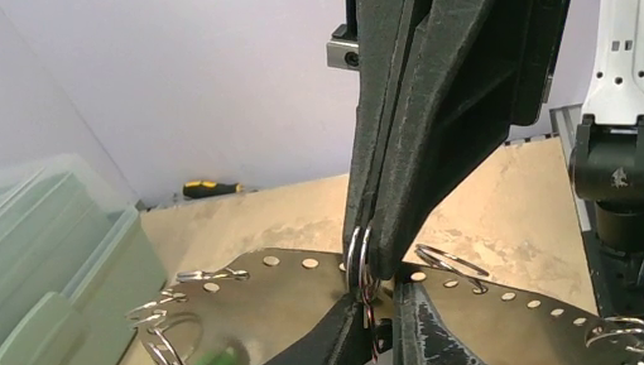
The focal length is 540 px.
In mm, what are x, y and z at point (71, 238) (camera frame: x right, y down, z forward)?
(-278, 64, 662)

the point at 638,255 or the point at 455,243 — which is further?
the point at 455,243

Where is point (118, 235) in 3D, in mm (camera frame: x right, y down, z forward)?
(-241, 65, 699)

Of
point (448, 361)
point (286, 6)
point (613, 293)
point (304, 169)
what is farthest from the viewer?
point (304, 169)

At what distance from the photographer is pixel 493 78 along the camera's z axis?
6.01 inches

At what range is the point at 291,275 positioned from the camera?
14.9cm

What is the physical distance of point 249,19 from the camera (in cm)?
79.0

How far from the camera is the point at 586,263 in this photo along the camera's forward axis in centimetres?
51.9

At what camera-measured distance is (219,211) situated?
2.937 feet

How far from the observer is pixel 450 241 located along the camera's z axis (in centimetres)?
62.7

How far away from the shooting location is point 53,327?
583mm

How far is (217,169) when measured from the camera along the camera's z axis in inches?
38.28

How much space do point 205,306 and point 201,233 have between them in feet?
2.368

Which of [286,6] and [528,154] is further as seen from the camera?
[286,6]

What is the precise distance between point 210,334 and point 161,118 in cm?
82.0

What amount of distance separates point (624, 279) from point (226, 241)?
0.540 metres

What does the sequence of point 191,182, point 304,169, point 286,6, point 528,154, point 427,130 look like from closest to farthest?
point 427,130, point 528,154, point 286,6, point 304,169, point 191,182

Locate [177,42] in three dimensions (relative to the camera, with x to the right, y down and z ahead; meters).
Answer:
(-0.204, -0.202, 0.840)

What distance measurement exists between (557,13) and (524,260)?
0.452m

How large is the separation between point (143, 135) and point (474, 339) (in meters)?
0.884

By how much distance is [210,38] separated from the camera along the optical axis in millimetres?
825
